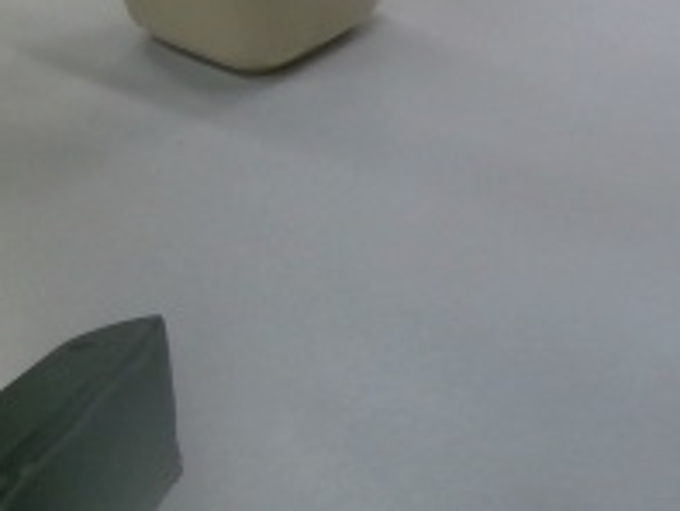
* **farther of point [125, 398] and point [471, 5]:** Point [471, 5].
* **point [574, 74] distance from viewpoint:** 27.0 centimetres.
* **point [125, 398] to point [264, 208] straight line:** 14.5 centimetres.
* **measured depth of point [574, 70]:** 27.1 centimetres.
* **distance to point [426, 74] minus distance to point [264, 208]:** 5.4 centimetres.
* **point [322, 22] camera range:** 28.0 centimetres.
